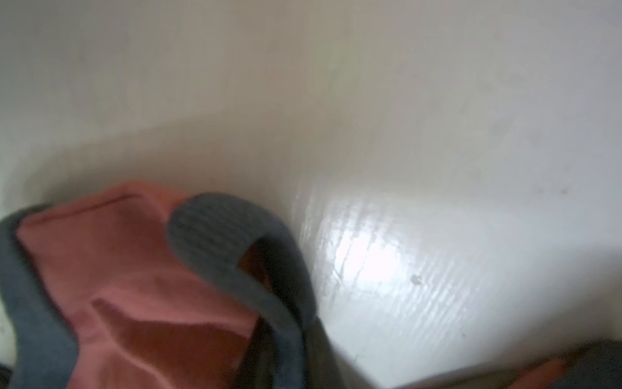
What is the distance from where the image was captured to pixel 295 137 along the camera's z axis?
71 millimetres

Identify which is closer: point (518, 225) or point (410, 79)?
point (410, 79)

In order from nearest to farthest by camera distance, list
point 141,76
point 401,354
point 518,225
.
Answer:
1. point 141,76
2. point 518,225
3. point 401,354

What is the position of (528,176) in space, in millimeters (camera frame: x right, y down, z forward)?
(62, -5, 80)

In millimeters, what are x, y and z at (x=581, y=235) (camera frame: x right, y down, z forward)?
(86, 12, 92)

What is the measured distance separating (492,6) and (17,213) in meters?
0.132

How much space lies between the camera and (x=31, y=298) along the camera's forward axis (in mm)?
76

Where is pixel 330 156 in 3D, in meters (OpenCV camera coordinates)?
(0.005, -0.010, 0.074)

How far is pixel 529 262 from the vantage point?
9.6 cm

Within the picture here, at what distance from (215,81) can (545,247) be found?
0.372 ft

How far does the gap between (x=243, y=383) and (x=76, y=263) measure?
0.198 feet

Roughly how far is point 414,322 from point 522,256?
0.043 m

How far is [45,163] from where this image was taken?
69 mm

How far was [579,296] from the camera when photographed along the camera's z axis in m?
0.105

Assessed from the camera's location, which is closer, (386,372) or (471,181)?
(471,181)

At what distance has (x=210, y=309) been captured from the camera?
0.283ft

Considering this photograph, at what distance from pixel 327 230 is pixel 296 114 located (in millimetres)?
36

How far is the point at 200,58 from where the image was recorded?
0.197ft

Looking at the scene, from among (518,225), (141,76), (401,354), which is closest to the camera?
(141,76)

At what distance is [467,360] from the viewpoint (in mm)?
119

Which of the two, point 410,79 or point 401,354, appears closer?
point 410,79

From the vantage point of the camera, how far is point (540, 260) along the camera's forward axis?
3.76 inches
